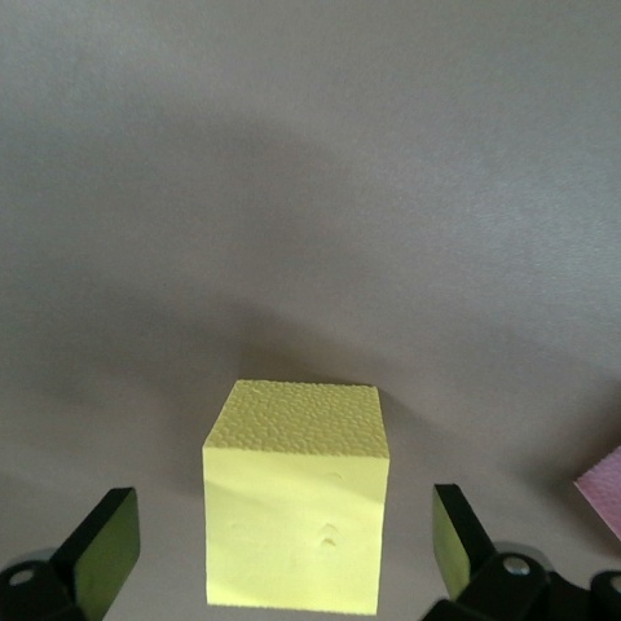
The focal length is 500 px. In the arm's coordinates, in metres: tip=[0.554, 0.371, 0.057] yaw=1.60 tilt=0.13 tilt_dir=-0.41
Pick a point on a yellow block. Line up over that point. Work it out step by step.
Yellow block: at (296, 458)
Going straight down, the gripper lands at: (286, 494)
Offset right in the picture ≈ 0.003 m
Offset up in the picture ≈ 0.013 m
Picture right, in the arm's axes = (cos(yaw), sin(yaw)) = (cos(1.60), sin(1.60)) = (-0.029, 1.000)
Picture up, in the arm's axes = (-sin(yaw), cos(yaw)) = (-1.000, -0.029)
Move = offset right * picture right + offset up * picture up = 0.003 * (-0.029, 1.000) + 0.013 * (-1.000, -0.029) = (-0.013, 0.003) m
Goal = tip + move = (0.554, 0.371) + (-0.013, 0.003) = (0.541, 0.374) m
Length of the move = sqrt((-0.013)^2 + 0.003^2) = 0.013 m
Lined up to begin with (within 0.02 m)? 0.013 < 0.02, so yes
